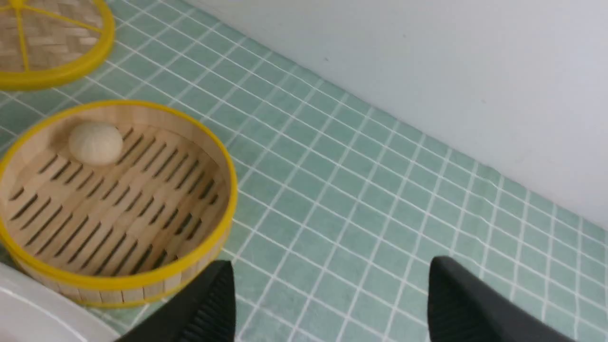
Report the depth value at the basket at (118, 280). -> approx. 14.9 inches
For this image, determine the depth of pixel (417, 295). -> approx. 20.8 inches
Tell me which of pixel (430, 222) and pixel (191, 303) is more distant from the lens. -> pixel (430, 222)
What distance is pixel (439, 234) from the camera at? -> approx. 23.4 inches
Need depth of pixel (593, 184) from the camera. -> approx. 25.5 inches
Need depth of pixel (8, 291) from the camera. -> approx. 15.6 inches
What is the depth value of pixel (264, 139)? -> approx. 23.6 inches
